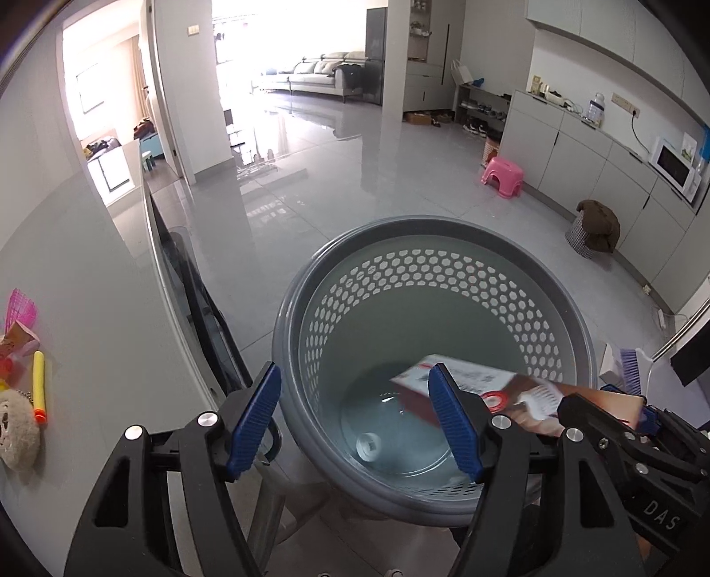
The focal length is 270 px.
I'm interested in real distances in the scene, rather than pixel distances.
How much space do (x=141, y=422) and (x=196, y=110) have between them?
2.282 m

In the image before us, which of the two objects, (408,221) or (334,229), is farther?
(334,229)

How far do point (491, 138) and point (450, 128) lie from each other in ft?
3.474

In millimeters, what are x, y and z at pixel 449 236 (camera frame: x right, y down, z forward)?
(98, -63, 266)

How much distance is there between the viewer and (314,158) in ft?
6.657

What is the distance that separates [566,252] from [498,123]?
239.2 cm

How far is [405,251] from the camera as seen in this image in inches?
10.90

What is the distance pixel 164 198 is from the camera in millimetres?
1726

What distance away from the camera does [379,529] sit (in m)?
0.576

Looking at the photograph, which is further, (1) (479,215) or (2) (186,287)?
(1) (479,215)

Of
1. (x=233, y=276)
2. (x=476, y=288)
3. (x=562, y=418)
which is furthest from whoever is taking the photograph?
(x=233, y=276)

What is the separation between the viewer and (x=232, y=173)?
1.910 m

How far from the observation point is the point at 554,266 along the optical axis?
1288mm

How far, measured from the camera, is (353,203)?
1.584 m

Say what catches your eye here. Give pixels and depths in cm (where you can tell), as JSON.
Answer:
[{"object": "small white lid", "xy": [371, 446]}, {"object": "yellow dart", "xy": [39, 384]}, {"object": "red toothpaste box", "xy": [494, 381]}, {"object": "pink stool", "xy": [504, 175], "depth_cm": 165.8}, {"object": "plush toy", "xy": [16, 428]}, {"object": "table", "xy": [89, 289]}]

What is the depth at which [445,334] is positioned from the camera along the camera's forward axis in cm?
32.9

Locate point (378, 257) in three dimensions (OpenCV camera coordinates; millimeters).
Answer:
(23, -39, 270)

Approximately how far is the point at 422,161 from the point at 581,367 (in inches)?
88.87
